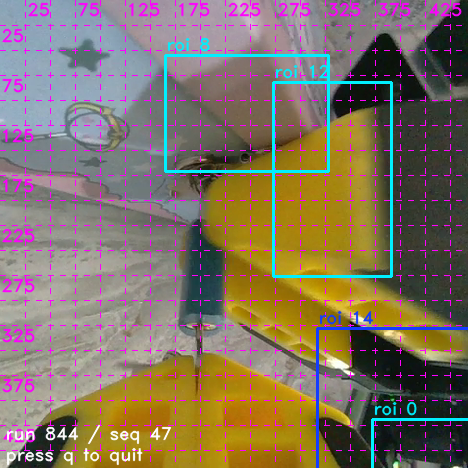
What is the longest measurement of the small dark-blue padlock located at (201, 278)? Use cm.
2.6 cm
